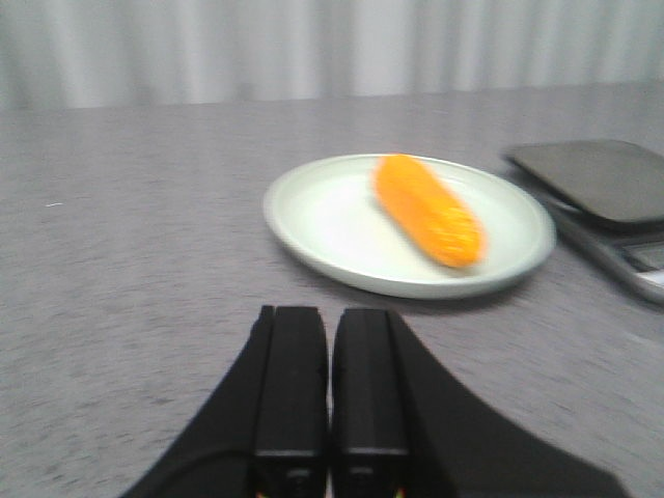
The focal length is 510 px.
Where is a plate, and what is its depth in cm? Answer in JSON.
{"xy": [322, 208], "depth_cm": 41.0}
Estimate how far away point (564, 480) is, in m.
0.061
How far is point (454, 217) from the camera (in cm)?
32.8
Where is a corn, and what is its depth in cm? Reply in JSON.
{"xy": [425, 208], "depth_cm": 34.3}
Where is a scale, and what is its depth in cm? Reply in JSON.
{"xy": [624, 212], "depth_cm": 35.2}
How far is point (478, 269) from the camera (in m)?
0.340
